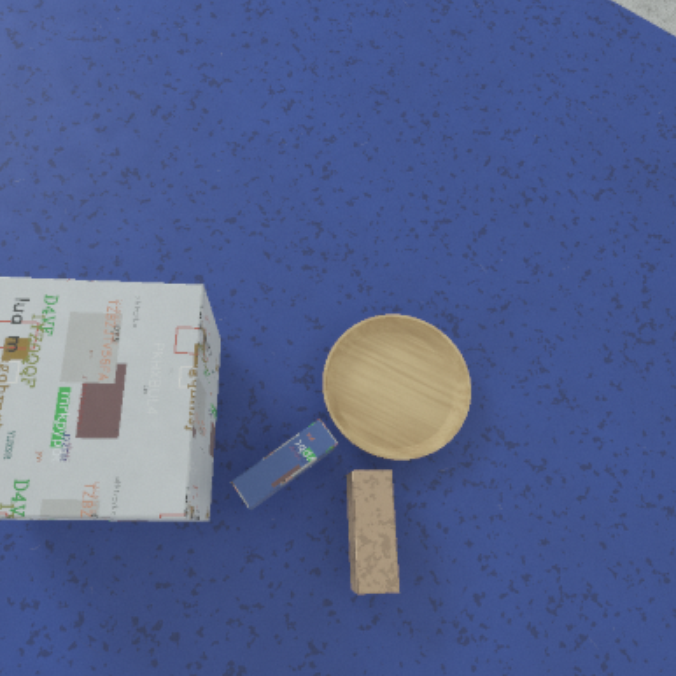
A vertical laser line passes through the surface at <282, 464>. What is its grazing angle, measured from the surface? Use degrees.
90°

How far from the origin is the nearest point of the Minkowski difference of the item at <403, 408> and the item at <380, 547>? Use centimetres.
0.8 cm

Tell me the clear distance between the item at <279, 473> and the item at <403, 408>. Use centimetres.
0.8 cm

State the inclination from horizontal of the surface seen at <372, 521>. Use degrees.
0°

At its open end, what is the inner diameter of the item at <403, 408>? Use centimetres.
8.2 cm

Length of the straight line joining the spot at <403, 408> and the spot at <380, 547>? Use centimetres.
8.2 cm

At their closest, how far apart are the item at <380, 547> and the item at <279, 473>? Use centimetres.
1.5 cm

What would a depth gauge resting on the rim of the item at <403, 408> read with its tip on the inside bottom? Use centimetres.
1.0 cm

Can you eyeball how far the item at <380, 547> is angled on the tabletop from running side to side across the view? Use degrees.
88°

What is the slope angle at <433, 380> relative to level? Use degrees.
0°

